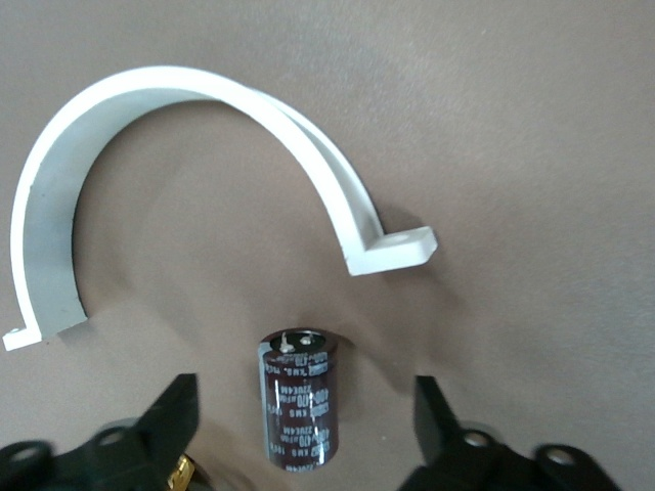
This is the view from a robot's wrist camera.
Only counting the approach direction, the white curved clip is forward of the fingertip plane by 0.7 cm.
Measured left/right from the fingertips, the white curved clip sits 10.0 cm to the left.
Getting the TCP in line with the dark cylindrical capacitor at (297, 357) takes 0.1 cm to the left and 2.6 cm up.
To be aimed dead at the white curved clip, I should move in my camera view up.
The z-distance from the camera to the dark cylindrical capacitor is 14.0 cm.
